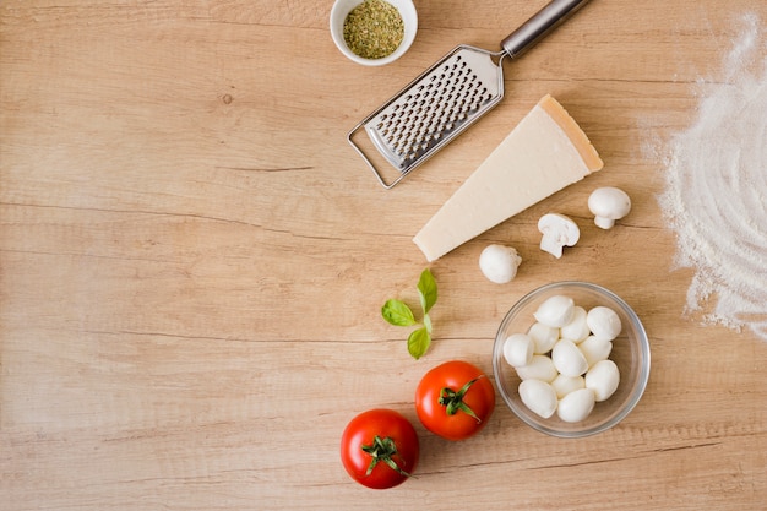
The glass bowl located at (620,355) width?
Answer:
About 13.8 centimeters
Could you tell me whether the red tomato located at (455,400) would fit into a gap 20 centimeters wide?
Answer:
Yep
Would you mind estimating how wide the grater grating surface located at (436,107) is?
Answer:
About 6.1 centimeters
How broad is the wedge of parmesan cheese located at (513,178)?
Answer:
About 5.7 centimeters
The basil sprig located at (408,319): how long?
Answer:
About 7.6 centimeters
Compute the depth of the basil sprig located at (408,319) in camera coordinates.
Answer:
About 95.3 centimeters
